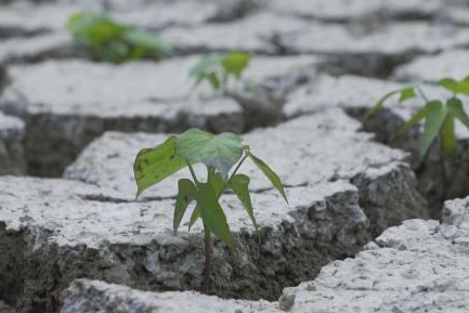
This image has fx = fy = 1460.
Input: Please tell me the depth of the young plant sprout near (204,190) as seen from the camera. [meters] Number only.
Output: 1.075
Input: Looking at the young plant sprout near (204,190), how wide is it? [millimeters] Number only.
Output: 92
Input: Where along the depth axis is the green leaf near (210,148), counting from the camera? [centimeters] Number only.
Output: 103.0
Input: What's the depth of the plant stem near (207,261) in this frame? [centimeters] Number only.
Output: 109.0
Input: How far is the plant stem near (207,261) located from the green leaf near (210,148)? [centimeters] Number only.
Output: 10.1
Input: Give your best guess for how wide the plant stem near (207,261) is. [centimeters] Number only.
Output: 0.4
